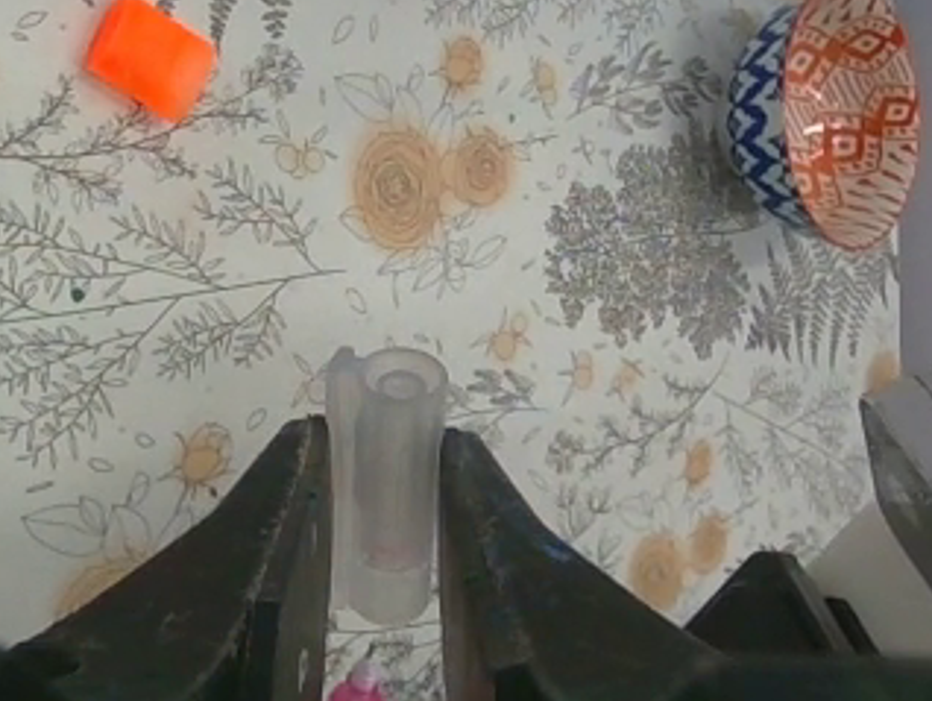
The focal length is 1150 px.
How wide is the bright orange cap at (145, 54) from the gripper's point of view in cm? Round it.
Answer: 3
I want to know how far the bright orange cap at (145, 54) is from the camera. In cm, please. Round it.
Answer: 32
